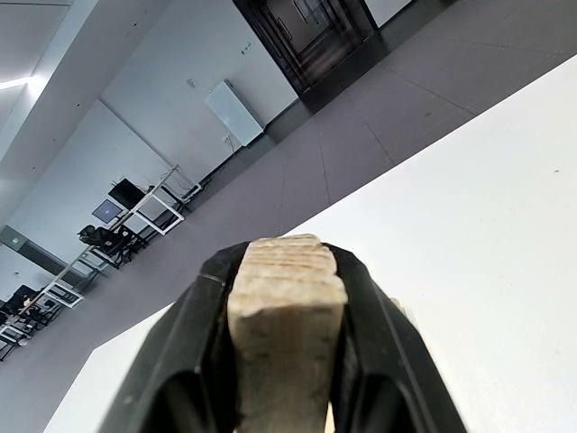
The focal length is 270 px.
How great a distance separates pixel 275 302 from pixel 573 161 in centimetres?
33.2

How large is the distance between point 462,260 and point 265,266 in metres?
0.250

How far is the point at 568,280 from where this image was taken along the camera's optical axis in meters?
0.192

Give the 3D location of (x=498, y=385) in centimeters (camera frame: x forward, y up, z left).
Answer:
(18.1, -10.2, -14.0)

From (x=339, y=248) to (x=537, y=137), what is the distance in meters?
0.342

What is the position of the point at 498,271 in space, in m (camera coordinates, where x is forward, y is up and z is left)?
(0.227, -0.033, -0.175)

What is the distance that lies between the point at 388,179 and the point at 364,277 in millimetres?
383

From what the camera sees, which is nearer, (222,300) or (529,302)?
(222,300)

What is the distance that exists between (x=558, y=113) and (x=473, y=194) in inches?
5.02

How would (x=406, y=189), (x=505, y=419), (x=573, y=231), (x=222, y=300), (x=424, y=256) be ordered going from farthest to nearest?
(x=406, y=189), (x=424, y=256), (x=573, y=231), (x=505, y=419), (x=222, y=300)

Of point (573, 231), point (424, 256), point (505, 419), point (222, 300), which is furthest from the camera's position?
point (424, 256)

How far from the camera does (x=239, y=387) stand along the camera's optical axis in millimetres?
63

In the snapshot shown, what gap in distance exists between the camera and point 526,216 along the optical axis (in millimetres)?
242

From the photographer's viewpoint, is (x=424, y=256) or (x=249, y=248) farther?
(x=424, y=256)

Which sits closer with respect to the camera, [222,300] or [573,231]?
[222,300]

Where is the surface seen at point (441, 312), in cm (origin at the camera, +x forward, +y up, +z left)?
(23.5, -6.9, -13.2)

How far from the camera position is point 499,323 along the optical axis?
203 millimetres

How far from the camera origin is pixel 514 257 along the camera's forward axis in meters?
0.227

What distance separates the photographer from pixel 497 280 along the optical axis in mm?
223

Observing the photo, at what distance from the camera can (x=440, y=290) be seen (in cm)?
24.8

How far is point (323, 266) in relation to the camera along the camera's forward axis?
6.8 cm

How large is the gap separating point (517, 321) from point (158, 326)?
242 millimetres

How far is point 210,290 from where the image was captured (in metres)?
0.064
